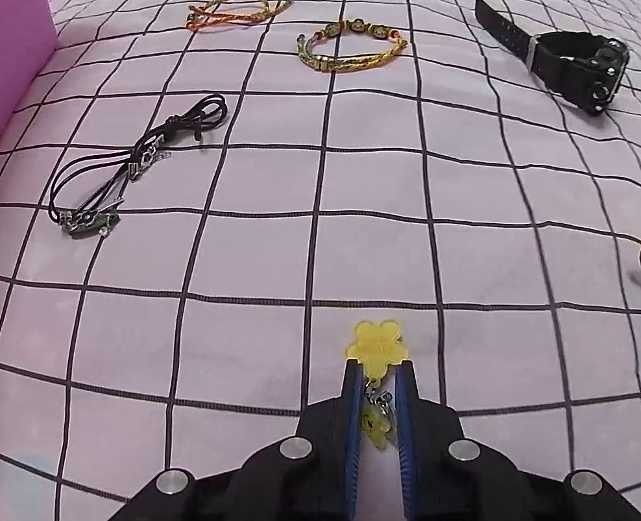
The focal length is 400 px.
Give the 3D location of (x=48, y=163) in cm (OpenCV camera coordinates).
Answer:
(-15.1, -5.2, 17.5)

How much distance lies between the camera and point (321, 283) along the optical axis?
0.479 ft

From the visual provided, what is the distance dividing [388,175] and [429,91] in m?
0.069

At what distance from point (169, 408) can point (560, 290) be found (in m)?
0.159

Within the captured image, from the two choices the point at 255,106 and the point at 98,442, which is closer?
the point at 98,442

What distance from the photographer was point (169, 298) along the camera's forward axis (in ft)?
0.474

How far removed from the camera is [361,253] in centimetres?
15.2

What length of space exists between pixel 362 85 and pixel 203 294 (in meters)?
0.136

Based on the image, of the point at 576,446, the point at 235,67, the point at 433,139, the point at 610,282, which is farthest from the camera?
the point at 235,67

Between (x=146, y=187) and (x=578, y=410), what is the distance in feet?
0.676

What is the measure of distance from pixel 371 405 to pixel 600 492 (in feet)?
0.257

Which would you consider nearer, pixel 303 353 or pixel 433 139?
pixel 303 353

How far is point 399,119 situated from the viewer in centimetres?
18.9

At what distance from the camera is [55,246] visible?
6.06 inches

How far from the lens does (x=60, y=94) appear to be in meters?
0.203

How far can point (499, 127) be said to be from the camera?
0.623 ft

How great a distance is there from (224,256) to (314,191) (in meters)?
0.047

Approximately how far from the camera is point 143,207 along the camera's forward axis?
165mm

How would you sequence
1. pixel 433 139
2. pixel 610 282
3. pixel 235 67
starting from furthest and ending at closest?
pixel 235 67 > pixel 433 139 > pixel 610 282

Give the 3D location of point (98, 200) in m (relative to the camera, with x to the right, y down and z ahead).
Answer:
(-0.106, -0.029, 0.166)

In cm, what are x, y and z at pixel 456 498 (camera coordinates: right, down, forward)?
(2.5, 4.7, 6.5)

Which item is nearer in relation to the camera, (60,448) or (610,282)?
(60,448)

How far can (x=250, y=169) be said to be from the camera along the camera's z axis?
0.174m
